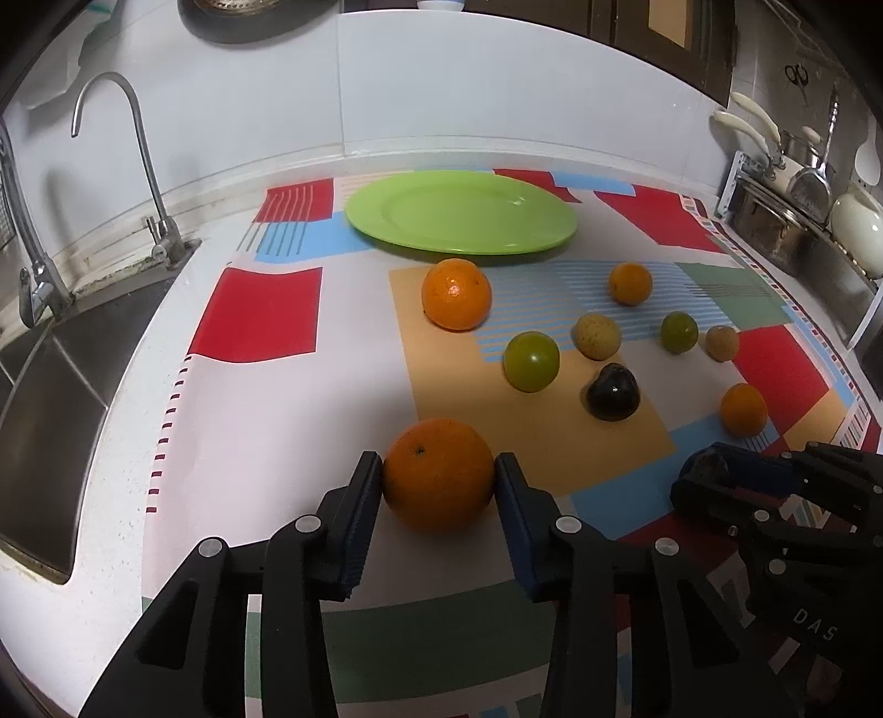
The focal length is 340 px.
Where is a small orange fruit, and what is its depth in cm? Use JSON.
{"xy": [440, 464], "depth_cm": 9.9}
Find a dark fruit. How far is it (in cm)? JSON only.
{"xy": [614, 395], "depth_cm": 14.2}
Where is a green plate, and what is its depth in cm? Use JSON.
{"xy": [436, 210], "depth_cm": 30.5}
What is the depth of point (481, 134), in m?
0.361
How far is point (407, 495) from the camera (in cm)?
9.7
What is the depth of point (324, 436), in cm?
14.8
